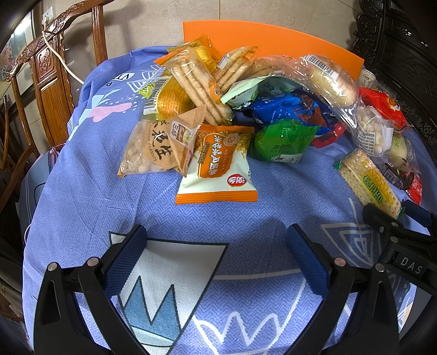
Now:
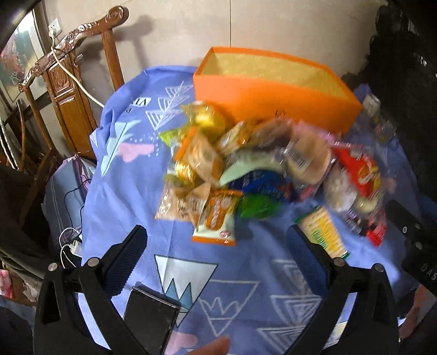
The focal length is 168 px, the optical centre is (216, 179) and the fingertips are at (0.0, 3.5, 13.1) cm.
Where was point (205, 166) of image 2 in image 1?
[198, 76]
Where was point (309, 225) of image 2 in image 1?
[355, 168]
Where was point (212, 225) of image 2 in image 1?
[212, 172]
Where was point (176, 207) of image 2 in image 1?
[149, 142]
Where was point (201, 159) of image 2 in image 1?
[192, 67]
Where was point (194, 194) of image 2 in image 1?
[179, 119]
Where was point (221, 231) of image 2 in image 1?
[229, 176]
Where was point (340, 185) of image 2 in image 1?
[372, 121]
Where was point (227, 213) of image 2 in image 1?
[235, 151]
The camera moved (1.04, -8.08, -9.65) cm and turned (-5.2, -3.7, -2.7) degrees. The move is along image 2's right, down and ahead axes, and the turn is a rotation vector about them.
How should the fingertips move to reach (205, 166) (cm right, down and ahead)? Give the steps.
In image 1: (198, 76)
Lens distortion: too large to triangulate
Estimated depth ≈ 21.2 cm
Right of the camera = (x − centre x) × depth / focal length = (205 − 216) × 21.2 / 168 = -1.4 cm
Down from the camera = (y − centre y) × depth / focal length = (166 − 179) × 21.2 / 168 = -1.6 cm
From the fingertips = (right, down, depth) − fingertips = (-1.4, -1.6, 21.2) − (0.0, 3.5, 13.1) = (-1.4, -5.1, 8.1) cm
If I closed now, would that point be between the fingertips? no
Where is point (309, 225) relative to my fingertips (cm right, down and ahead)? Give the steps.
In image 1: (355, 168)
Lens distortion: too large to triangulate
Estimated depth ≈ 21.0 cm
Right of the camera ≈ 13.6 cm
Down from the camera ≈ 6.6 cm
From the fingertips = (right, down, depth) − fingertips = (13.6, 6.6, 21.0) − (0.0, 3.5, 13.1) = (13.6, 3.1, 7.9) cm
If I closed now, would that point be between the fingertips? no
